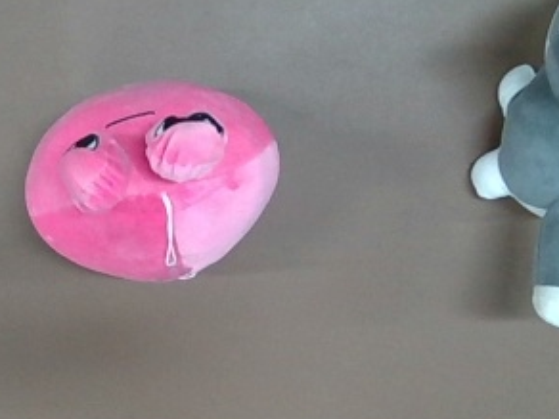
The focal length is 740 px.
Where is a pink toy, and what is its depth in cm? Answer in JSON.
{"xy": [154, 180], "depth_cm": 48.3}
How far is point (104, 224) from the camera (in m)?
0.512
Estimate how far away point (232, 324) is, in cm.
65.7
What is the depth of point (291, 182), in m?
0.634
